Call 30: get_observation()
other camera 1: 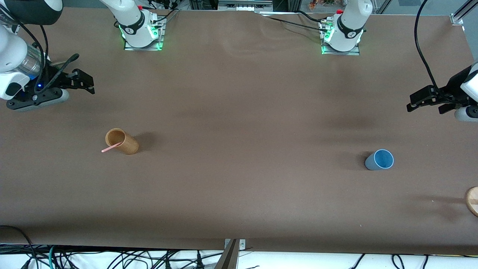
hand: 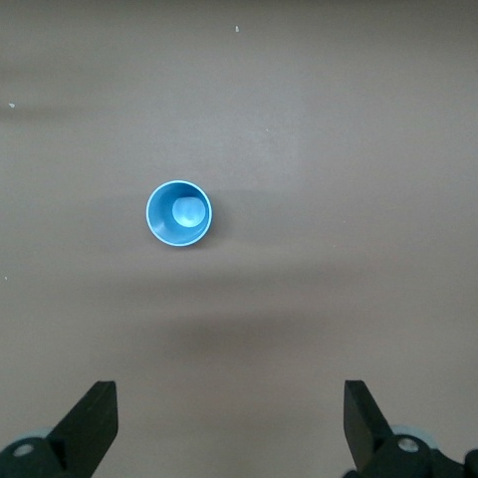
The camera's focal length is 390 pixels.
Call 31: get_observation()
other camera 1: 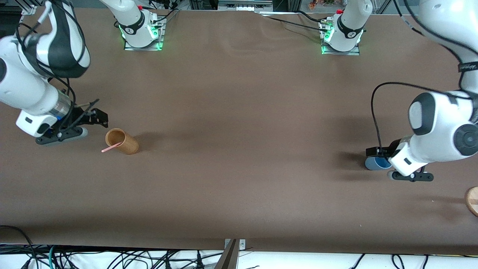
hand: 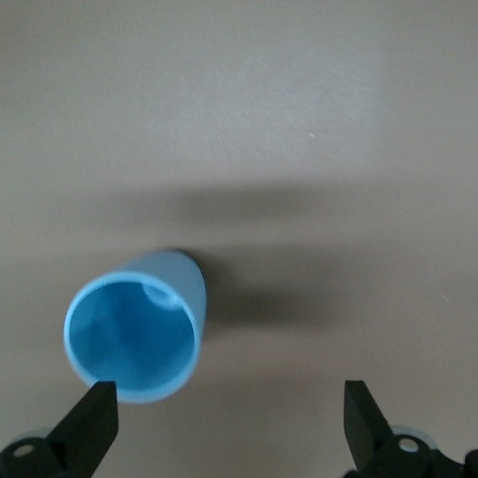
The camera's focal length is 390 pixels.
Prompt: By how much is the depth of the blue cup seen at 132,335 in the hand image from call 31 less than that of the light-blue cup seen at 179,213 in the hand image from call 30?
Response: 26.5 cm

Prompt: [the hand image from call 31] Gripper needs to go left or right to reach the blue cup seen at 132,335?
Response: Left

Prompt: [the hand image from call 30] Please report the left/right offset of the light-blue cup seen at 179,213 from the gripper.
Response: Left 10.0 cm

